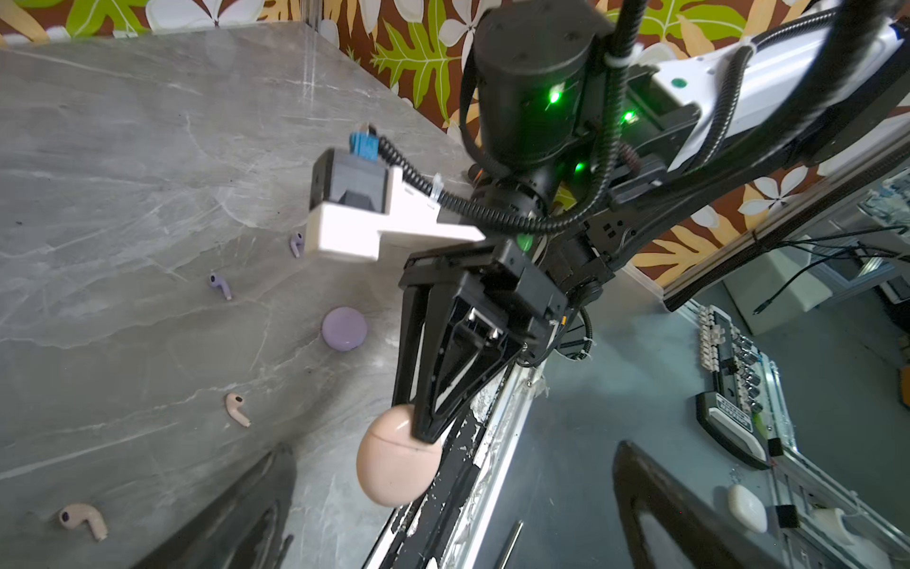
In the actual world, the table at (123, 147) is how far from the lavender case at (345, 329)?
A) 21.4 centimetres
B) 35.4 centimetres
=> B) 35.4 centimetres
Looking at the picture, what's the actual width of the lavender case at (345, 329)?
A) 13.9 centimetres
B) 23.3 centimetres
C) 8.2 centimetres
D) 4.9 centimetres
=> D) 4.9 centimetres
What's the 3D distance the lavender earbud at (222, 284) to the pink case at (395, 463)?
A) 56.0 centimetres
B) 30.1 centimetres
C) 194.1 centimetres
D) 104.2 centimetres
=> B) 30.1 centimetres
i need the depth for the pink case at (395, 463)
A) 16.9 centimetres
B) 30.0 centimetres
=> A) 16.9 centimetres
